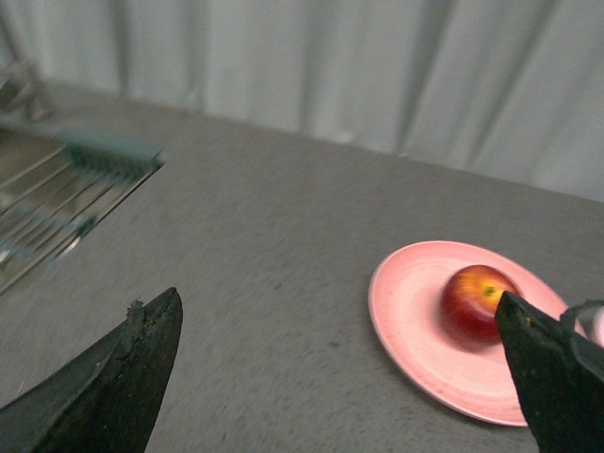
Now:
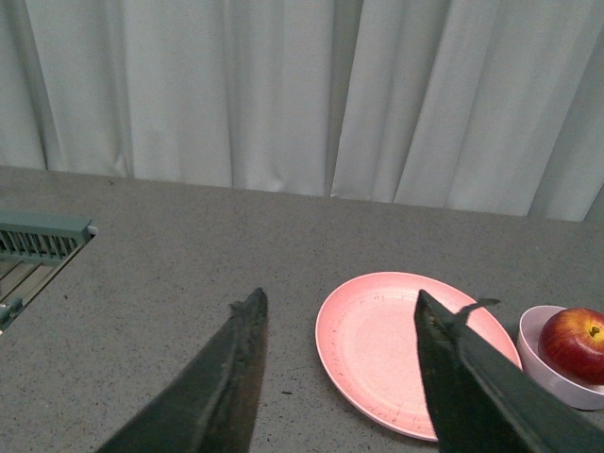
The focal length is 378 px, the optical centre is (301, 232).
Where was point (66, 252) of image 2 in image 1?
[136, 177]
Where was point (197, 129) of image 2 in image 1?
[273, 69]
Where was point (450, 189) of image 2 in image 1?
[536, 164]
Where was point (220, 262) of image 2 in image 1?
[280, 207]
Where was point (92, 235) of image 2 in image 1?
[161, 164]
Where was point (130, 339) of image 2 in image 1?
[189, 267]
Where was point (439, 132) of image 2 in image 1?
[537, 98]
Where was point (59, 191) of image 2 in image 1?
[134, 118]
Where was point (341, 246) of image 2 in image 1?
[405, 209]
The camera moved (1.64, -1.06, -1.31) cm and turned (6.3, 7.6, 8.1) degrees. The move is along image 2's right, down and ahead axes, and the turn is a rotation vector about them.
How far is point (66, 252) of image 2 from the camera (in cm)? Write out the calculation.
Same point in image 1: (136, 177)
Lens distortion: small
Corrected for the turn = (136, 177) rotated by (-6.3, -7.6, -8.1) degrees = (70, 245)
Shift in y = 245 - 252 = -7 px, too small to triangulate
Depth ~ 64.2 cm
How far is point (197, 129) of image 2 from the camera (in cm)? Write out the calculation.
Same point in image 1: (273, 69)
Lens distortion: small
Corrected for the turn = (273, 69) rotated by (-6.3, -7.6, -8.1) degrees = (204, 122)
Shift in x = 204 - 197 = 7 px, too small to triangulate
Depth ~ 71.1 cm
